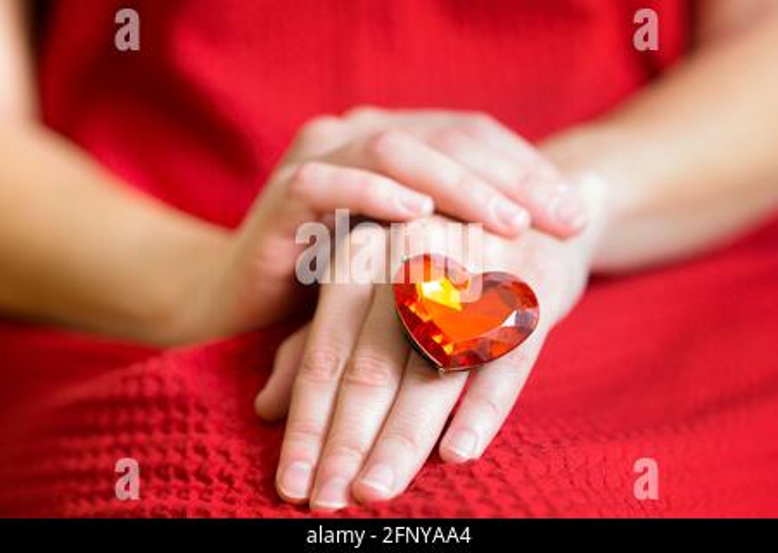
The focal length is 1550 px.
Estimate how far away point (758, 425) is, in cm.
54.4
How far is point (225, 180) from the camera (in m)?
0.71
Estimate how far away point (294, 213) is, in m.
0.57
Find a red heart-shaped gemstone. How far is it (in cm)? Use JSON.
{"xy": [462, 311], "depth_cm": 50.8}
